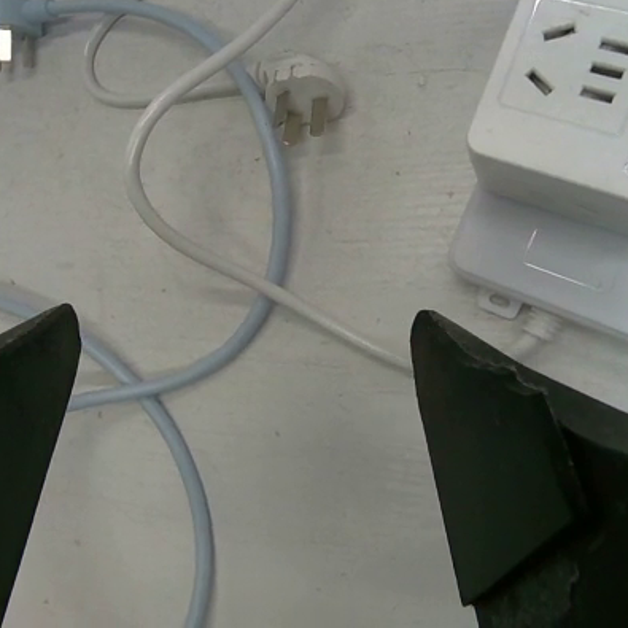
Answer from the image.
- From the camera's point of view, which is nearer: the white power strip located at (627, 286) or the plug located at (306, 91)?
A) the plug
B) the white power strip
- B)
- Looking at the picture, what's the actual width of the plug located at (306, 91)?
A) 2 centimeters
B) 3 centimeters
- B)
